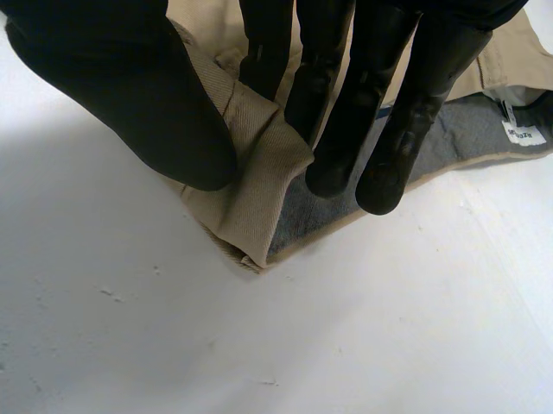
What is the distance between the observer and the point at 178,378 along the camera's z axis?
133mm

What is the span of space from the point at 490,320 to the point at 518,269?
1.88 inches

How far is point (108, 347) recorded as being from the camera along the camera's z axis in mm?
129

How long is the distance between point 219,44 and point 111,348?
0.480ft

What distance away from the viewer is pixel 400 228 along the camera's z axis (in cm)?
18.0

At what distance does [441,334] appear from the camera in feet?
0.57

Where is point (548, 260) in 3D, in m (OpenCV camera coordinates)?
(0.189, 0.038, 0.231)

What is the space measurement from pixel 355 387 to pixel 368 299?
0.04m

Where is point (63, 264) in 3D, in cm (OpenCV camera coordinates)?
(-8.1, 2.3, 13.1)

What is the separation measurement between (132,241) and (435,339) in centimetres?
15.4

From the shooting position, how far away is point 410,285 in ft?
0.57

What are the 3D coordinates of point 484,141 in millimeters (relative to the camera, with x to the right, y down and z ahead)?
(140, -41, 224)

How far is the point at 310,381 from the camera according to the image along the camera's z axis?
14.4cm

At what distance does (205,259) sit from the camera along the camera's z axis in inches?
5.70

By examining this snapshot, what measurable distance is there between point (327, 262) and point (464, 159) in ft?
0.41

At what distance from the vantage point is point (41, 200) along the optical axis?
0.437 feet

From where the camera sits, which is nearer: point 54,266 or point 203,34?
point 54,266

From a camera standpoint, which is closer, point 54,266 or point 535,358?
point 54,266

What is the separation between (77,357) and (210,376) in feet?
0.17

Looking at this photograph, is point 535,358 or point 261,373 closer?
point 261,373

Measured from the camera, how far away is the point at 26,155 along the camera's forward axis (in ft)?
0.44
